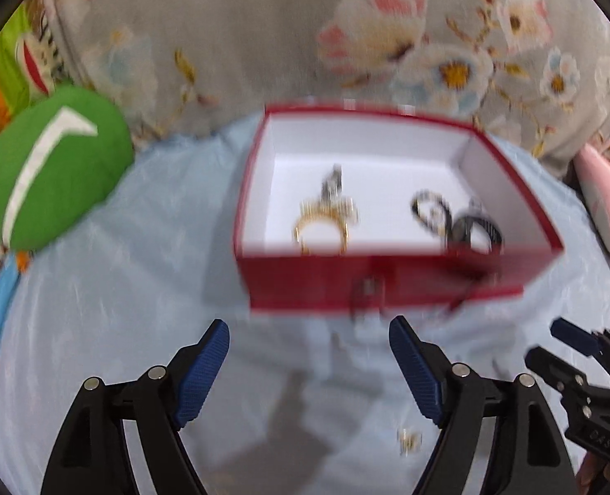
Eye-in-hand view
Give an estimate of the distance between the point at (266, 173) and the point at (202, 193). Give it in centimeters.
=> 10.4
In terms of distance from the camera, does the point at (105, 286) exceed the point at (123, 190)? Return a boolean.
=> False
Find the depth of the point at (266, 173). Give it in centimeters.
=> 29.6
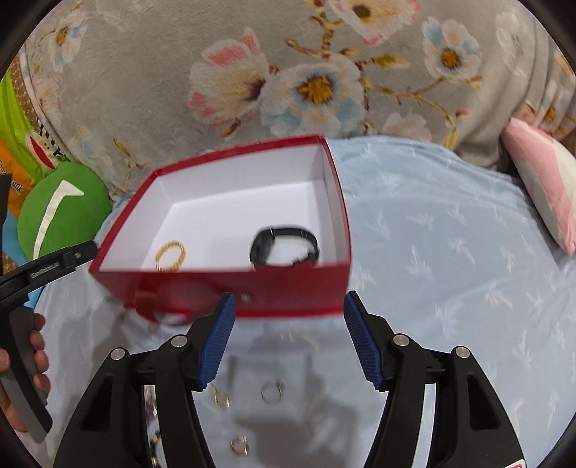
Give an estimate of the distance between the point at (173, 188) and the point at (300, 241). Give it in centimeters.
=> 28.7
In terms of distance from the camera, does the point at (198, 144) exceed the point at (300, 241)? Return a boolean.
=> True
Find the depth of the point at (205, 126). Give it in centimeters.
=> 41.4
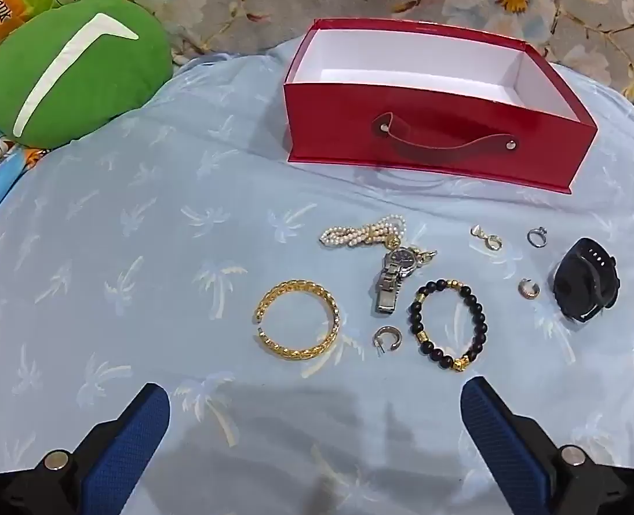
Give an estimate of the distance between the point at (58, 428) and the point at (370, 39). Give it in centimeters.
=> 59.0
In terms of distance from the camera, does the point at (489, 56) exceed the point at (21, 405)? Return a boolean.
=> True
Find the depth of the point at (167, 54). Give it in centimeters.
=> 57.1
